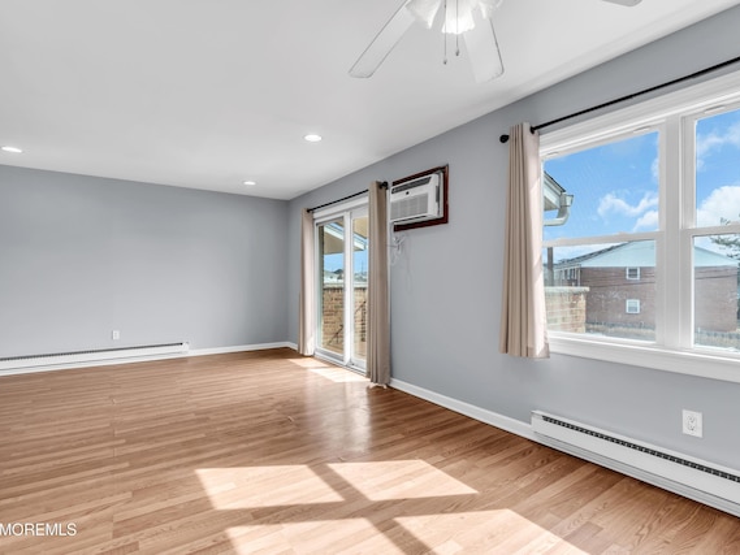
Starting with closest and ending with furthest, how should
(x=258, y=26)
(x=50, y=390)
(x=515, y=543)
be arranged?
1. (x=515, y=543)
2. (x=258, y=26)
3. (x=50, y=390)

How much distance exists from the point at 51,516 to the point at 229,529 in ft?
2.98

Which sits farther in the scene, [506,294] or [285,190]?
[285,190]

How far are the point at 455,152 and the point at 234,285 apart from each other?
4072 mm

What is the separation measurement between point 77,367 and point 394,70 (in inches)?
203

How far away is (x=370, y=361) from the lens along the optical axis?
171 inches

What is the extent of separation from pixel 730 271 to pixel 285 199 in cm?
569

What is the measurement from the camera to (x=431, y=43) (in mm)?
2216

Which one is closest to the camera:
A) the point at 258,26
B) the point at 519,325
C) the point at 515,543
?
the point at 515,543

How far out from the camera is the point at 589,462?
2.46m

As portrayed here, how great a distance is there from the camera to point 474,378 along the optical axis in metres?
3.27

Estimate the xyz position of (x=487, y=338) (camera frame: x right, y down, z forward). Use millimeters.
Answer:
(941, 494, 3157)

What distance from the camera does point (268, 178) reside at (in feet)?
17.0

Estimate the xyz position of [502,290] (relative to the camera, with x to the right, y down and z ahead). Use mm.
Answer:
(977, 97, 2894)

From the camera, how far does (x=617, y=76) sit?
238 cm

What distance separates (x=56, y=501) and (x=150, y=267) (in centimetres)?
390

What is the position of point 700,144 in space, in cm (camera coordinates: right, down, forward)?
(178, -72, 214)

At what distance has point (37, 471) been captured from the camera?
232 cm

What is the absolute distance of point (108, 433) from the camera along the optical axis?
2892 millimetres

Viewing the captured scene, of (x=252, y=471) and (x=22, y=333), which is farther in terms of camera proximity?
(x=22, y=333)

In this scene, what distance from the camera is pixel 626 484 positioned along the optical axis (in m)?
2.21

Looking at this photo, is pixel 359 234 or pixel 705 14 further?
pixel 359 234

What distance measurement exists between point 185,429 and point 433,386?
2.15m
